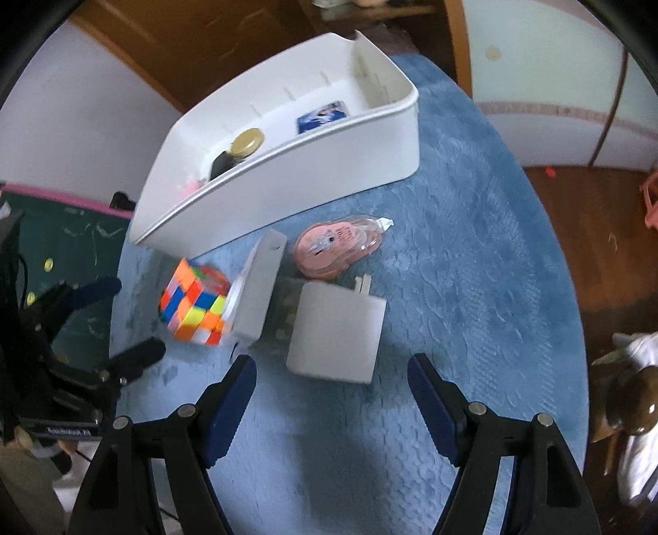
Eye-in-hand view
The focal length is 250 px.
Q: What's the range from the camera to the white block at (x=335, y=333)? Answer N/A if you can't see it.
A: About 14.7 cm.
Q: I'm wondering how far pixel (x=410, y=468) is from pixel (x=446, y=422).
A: About 10.7 cm.
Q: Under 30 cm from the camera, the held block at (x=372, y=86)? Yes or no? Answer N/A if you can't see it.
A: N/A
